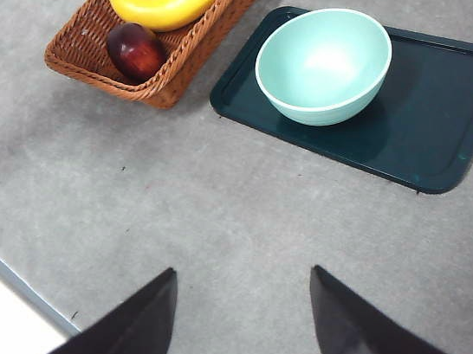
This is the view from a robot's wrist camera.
The in-plane displacement between the gripper axis and the teal bowl seen at (322, 65) amounts to 8.4 cm right and 4.2 cm up.
Measured left/right from the fingertips, the dark tray seen at (417, 137) sits 15.7 cm right.
Measured along the approach axis, the fingertips are short of the teal bowl seen at (322, 65) by 31.8 cm.
